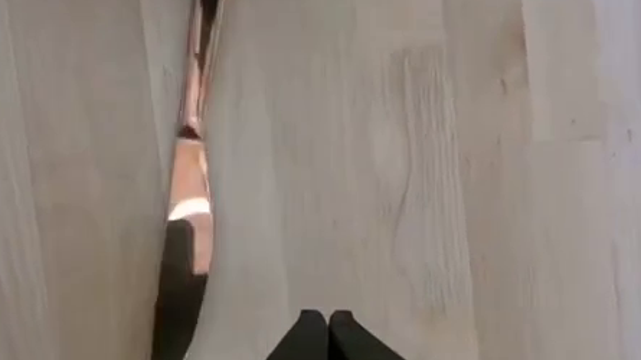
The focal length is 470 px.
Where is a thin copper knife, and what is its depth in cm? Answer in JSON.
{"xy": [189, 221], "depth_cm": 18.9}
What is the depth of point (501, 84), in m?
0.232
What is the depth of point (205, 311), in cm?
19.2
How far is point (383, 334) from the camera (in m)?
0.215
